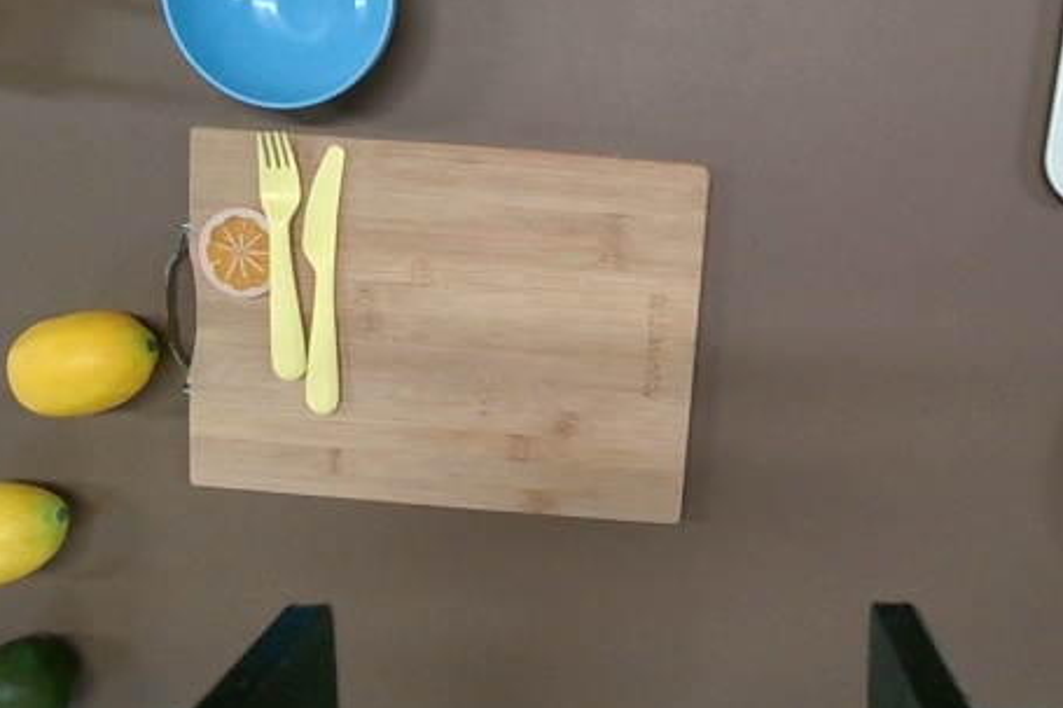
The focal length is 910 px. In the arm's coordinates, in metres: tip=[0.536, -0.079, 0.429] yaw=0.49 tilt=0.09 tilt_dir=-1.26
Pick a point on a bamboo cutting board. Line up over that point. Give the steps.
Bamboo cutting board: at (522, 283)
Spot straight below the gripper: (655, 264)
Gap right in the image ≈ -0.086 m
Gap up in the image ≈ -0.011 m
Image right, in the arm's axes = (cos(yaw), sin(yaw)) = (cos(0.49), sin(0.49)) = (0.882, 0.471)
Image up, in the arm's axes = (-sin(yaw), cos(yaw)) = (-0.471, 0.882)
Move = gap right × image right + gap up × image up = -0.086 × (0.882, 0.471) + (-0.011) × (-0.471, 0.882) = (-0.071, -0.050) m
Goal = tip + move = (0.536, -0.079) + (-0.071, -0.050) = (0.465, -0.129) m
Distance to move = √((-0.071)² + (-0.050)²) = 0.087 m
Lined up before moving (within 0.02 m)? 0.087 ≥ 0.02, so no
